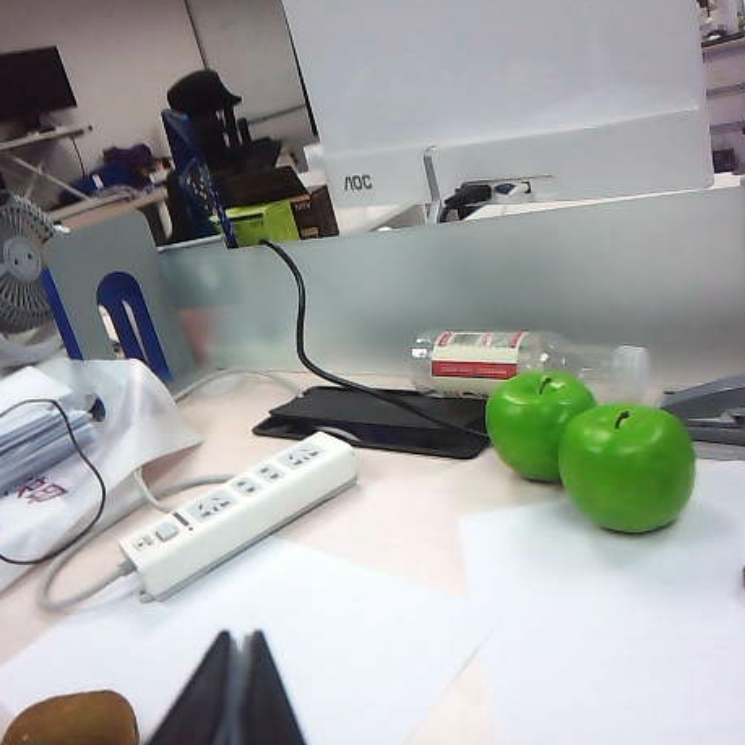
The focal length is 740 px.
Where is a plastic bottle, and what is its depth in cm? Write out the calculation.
Location: (452, 362)
Endpoints: (410, 360), (647, 369)
Span in the image = sqrt((647 - 410)^2 + (369 - 360)^2) = 237 px
Physical span ≈ 20.7 cm
Distance = focal length * physical span / span in the image = 740 * 20.7 / 237 = 64.6 cm
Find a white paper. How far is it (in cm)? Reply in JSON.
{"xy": [369, 646], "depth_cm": 44.3}
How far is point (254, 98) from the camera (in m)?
5.22
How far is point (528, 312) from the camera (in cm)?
69.0
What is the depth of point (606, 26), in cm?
67.3
